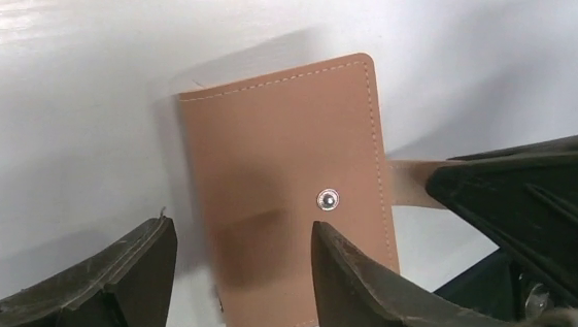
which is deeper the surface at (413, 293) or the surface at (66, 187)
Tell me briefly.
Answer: I think the surface at (66, 187).
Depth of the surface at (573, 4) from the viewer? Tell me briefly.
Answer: 0.309 m from the camera.
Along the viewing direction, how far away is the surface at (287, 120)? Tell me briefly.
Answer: The camera is 0.161 m from the surface at (287, 120).
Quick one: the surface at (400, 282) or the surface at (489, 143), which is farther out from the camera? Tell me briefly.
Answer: The surface at (489, 143) is further.
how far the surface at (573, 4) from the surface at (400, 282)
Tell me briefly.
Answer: 0.299 m
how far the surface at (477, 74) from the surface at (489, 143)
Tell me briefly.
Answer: Best guess: 0.046 m.
